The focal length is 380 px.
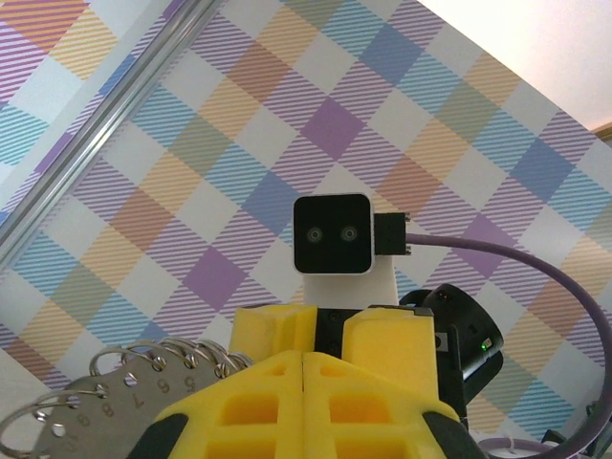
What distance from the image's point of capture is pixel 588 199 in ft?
2.26

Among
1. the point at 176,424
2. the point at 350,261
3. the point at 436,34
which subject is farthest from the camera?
the point at 436,34

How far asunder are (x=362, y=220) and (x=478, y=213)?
578 millimetres

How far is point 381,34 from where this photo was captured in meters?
0.70

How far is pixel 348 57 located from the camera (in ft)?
2.30

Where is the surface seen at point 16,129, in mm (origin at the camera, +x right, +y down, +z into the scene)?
(-424, -151, 555)

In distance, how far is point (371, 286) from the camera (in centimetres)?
20.3

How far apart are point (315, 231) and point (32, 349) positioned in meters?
0.73

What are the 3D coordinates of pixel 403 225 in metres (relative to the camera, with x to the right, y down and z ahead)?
(0.053, -0.003, 0.193)

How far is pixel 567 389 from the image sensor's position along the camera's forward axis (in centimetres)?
67.5

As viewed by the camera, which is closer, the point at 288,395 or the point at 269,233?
the point at 288,395

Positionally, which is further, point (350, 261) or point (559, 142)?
point (559, 142)

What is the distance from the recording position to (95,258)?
69.2 centimetres

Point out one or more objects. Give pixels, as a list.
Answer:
- stamped metal tag (105,402)

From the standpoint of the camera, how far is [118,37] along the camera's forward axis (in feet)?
1.98

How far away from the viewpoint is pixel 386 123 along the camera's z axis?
2.283 feet

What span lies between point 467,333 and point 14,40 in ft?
1.98

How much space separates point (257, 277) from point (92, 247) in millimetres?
314
